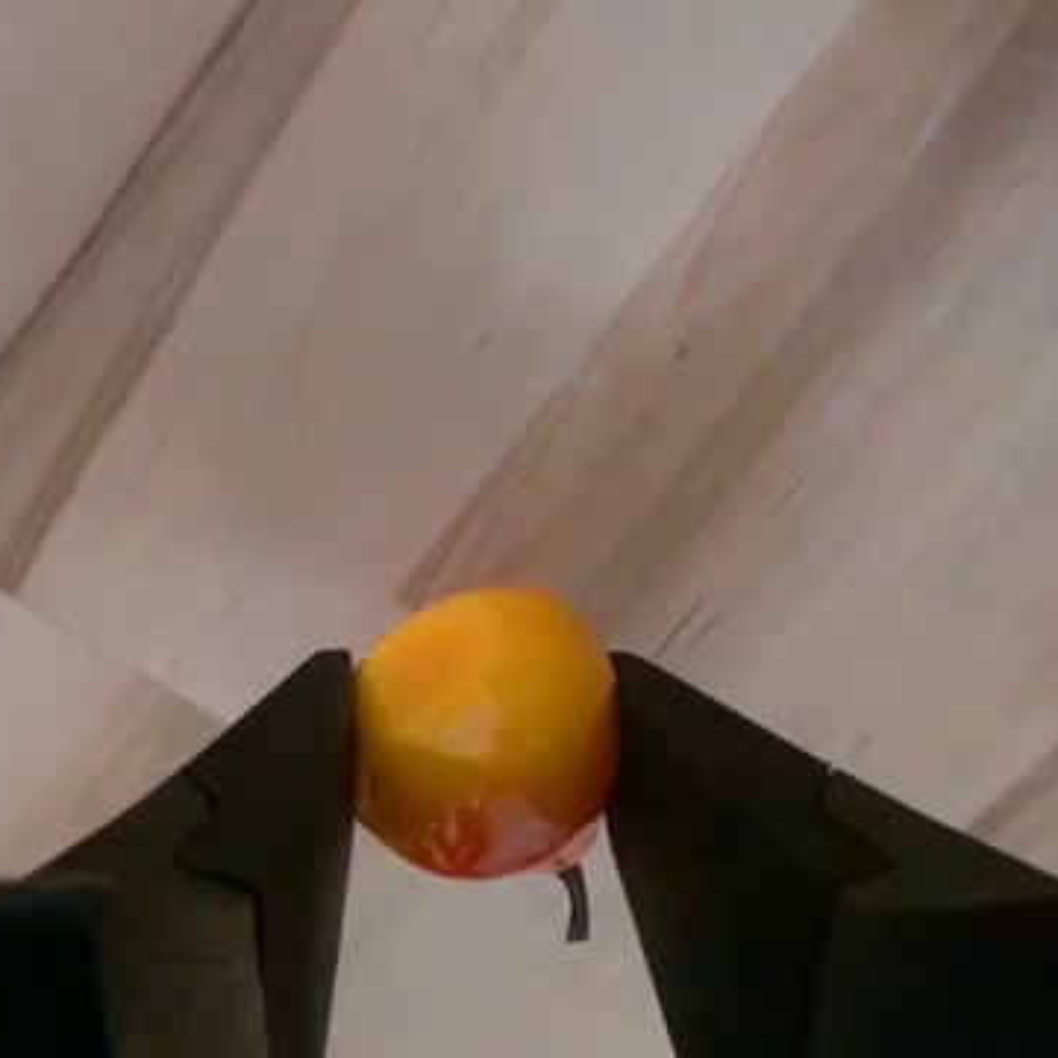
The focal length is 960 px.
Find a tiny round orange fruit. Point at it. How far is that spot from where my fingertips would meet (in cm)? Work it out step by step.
Where the fingertips would meet: pixel (481, 704), depth: about 11.0 cm
Tiny round orange fruit: pixel (486, 677), depth: about 9.4 cm
Ahead = object depth - fingertip depth = 9.4 - 11.0 = -1.6 cm
Right of the fingertips: about -0.1 cm
Down from the fingertips: about -0.5 cm
Straight-line distance = sqrt(ahead^2 + right^2 + down^2) = sqrt((-1.6)^2 + (-0.1)^2 + (-0.5)^2) = 1.7 cm
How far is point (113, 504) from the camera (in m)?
0.12
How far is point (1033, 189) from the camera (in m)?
0.11
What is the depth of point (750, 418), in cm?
11.8
